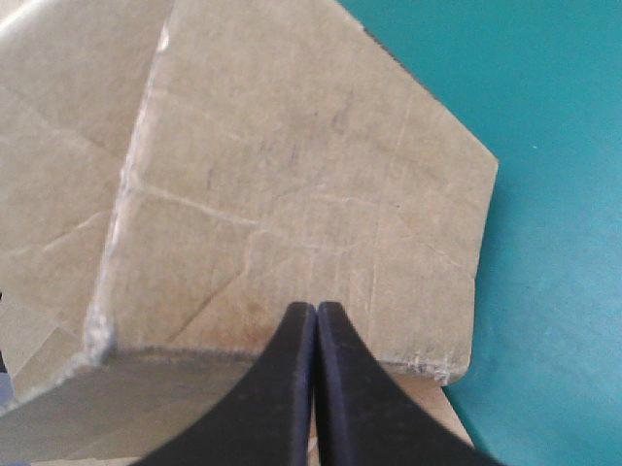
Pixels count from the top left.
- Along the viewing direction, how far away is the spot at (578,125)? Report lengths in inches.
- Close to 9.7 inches.
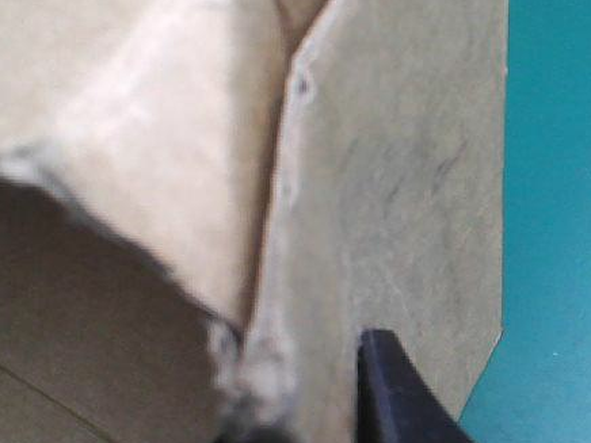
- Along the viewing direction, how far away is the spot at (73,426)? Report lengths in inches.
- Close to 9.7 inches.
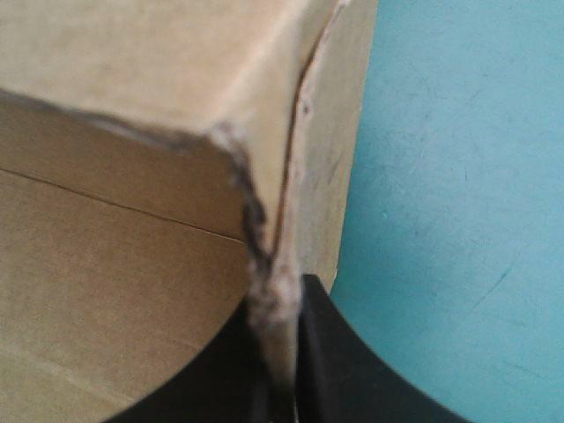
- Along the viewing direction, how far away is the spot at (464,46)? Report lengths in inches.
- Close to 9.4 inches.
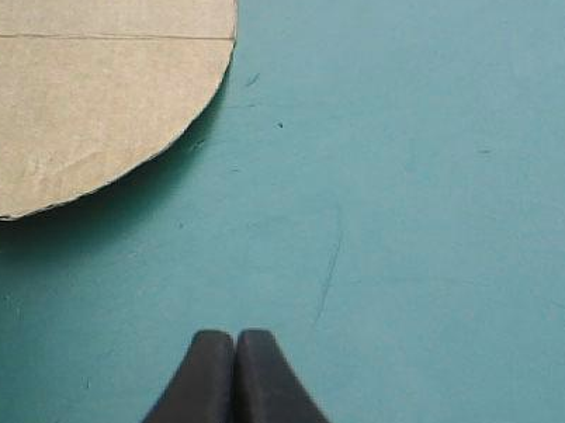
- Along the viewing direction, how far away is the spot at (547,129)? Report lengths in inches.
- Close to 10.0 inches.
